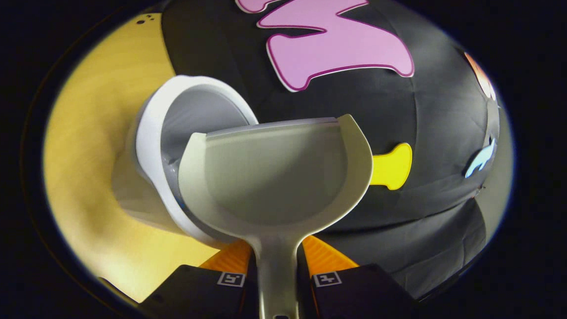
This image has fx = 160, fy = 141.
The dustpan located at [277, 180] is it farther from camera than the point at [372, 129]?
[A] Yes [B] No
B
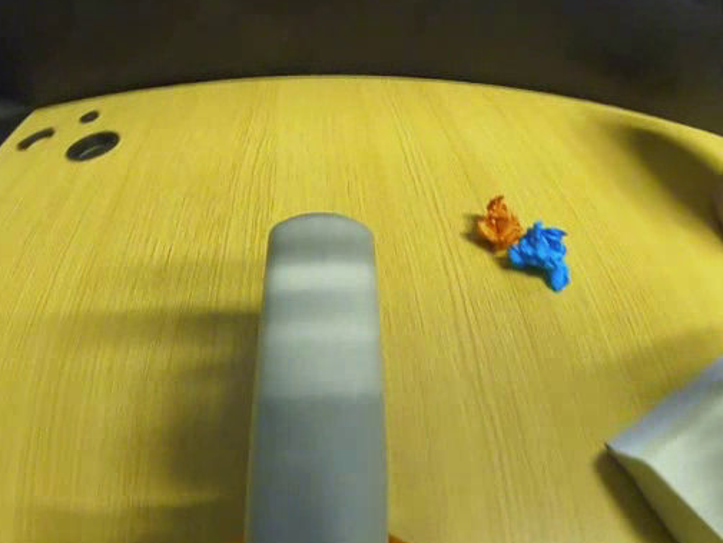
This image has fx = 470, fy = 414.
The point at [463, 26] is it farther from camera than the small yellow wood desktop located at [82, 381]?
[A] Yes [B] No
A
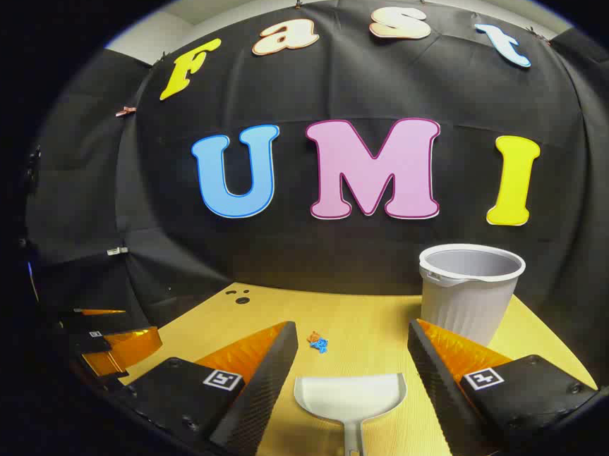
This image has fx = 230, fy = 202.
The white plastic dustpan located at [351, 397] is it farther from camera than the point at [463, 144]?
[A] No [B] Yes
A
